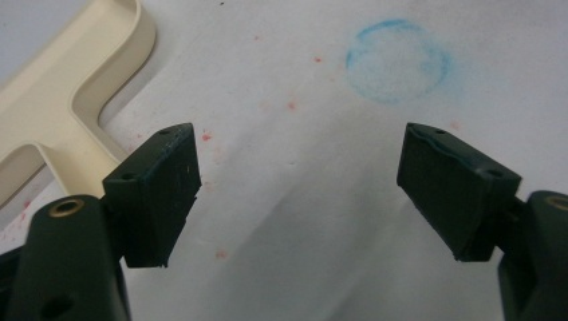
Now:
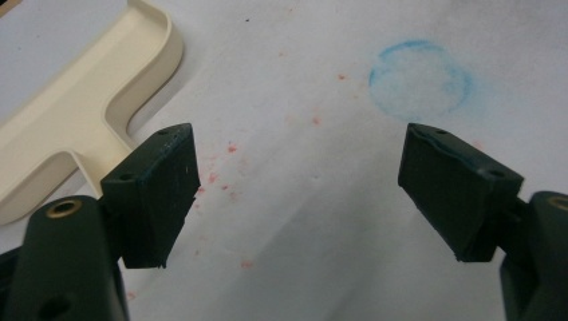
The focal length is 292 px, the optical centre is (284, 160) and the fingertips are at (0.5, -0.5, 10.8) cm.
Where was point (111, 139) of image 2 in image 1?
[80, 131]
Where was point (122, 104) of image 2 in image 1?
[91, 94]
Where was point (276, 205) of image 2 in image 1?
[252, 193]
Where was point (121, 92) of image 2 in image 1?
[89, 81]
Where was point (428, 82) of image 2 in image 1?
[405, 62]
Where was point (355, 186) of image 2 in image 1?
[331, 171]
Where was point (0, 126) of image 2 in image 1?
out of view
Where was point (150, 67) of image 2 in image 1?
[119, 54]
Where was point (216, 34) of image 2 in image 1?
[189, 18]
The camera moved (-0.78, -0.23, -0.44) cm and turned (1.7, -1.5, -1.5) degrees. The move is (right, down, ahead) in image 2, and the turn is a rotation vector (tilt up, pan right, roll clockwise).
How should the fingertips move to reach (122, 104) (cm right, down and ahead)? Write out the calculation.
In image 1: (91, 94)
Lens distortion: small
With the camera's turn undone = (91, 94) rotated by (-1.7, 1.5, 1.5) degrees = (105, 99)
Shift in x = 105 - 122 = -17 px
Pixels from centre = 105 - 284 = -179 px
Depth = (focal length * move right - pixels from centre * move ahead) / shift = (292 * (-0.78) - (-179) * (-0.44)) / (-17) = (-227.76 - 78.76) / (-17) = -306.52 / (-17) = 18.0 cm
Right of the camera = (x - centre x) * depth / focal length = (122 - 284) * 18.0 / 292 = -10.0 cm
Down from the camera = (y - centre y) * depth / focal length = (104 - 160) * 18.0 / 292 = -3.5 cm
Offset = (right, down, depth) - fingertips = (-10.0, -3.5, 18.0) - (0.5, -0.5, 10.8) = (-10.5, -3.0, 7.2) cm
Is that point where the fingertips would close? no
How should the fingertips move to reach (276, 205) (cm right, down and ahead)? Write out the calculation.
In image 1: (252, 193)
Lens distortion: small
With the camera's turn undone = (252, 193) rotated by (-1.7, 1.5, 1.5) degrees = (259, 201)
Shift in x = 259 - 276 = -17 px
Pixels from centre = 259 - 284 = -25 px
Depth = (focal length * move right - pixels from centre * move ahead) / shift = (292 * (-0.78) - (-25) * (-0.44)) / (-17) = (-227.76 - 11) / (-17) = -238.76 / (-17) = 14.0 cm
Right of the camera = (x - centre x) * depth / focal length = (276 - 284) * 14.0 / 292 = -0.4 cm
Down from the camera = (y - centre y) * depth / focal length = (205 - 160) * 14.0 / 292 = 2.2 cm
Offset = (right, down, depth) - fingertips = (-0.4, 2.2, 14.0) - (0.5, -0.5, 10.8) = (-0.9, 2.7, 3.2) cm
Is that point where the fingertips would close? no
